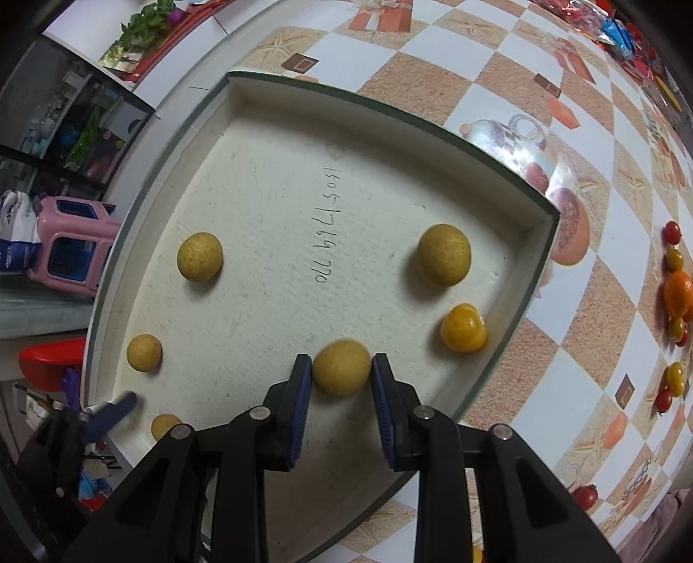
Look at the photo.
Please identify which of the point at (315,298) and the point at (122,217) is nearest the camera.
The point at (315,298).

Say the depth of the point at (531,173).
About 11.8 cm.

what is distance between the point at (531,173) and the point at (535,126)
About 4.4 cm.

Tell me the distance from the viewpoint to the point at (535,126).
About 11.6 cm.

